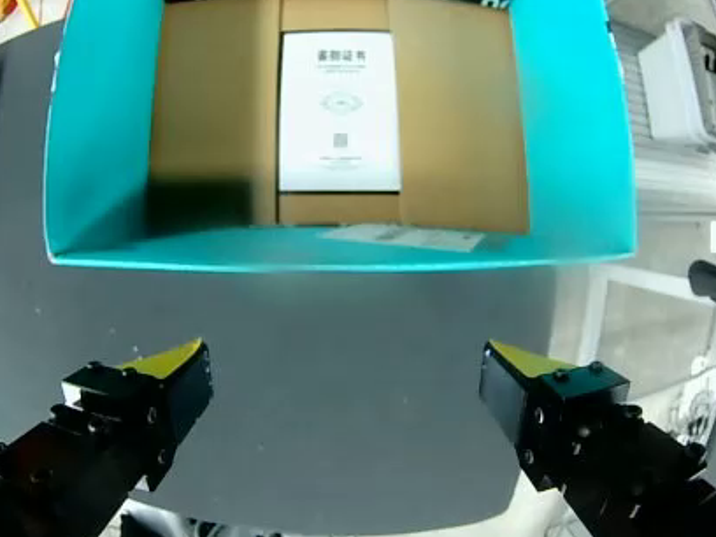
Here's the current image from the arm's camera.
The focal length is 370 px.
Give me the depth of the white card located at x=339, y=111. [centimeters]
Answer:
34.5 centimeters
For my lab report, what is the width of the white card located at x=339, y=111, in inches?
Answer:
4.4 inches
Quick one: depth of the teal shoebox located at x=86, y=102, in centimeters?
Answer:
22.6 centimeters
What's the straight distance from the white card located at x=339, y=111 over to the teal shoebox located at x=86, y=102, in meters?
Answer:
0.229 meters
